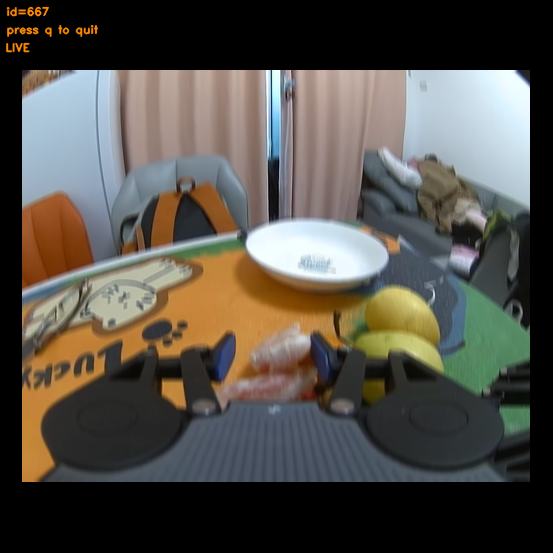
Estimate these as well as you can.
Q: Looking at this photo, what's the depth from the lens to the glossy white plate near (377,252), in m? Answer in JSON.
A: {"answer_m": 0.32}
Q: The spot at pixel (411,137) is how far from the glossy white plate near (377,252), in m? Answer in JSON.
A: {"answer_m": 2.59}
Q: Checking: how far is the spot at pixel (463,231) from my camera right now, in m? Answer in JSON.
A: {"answer_m": 1.26}
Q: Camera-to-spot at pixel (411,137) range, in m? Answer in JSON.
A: {"answer_m": 1.89}
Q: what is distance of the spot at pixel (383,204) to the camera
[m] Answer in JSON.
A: {"answer_m": 1.77}
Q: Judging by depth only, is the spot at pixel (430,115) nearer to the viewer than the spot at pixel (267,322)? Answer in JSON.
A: {"answer": false}
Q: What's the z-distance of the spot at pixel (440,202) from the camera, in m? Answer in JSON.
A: {"answer_m": 1.56}
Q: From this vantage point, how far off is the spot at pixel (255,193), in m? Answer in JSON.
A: {"answer_m": 1.52}
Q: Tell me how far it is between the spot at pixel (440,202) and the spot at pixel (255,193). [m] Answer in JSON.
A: {"answer_m": 1.53}
